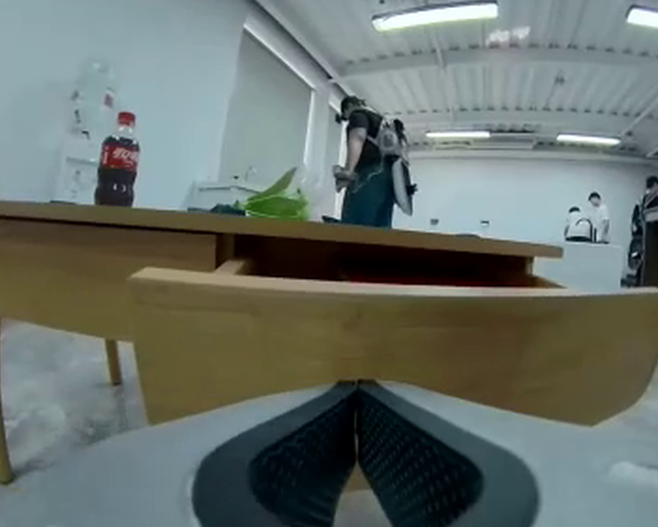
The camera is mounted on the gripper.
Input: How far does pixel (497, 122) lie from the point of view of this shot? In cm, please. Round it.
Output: About 418cm.
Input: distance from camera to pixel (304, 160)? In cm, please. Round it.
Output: I'd estimate 370cm.
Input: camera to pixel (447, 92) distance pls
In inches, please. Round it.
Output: The depth is 156in.
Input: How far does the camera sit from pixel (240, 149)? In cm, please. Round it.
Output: It's about 264cm away.
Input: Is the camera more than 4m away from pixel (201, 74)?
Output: No.
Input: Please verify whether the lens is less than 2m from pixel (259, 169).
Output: No.
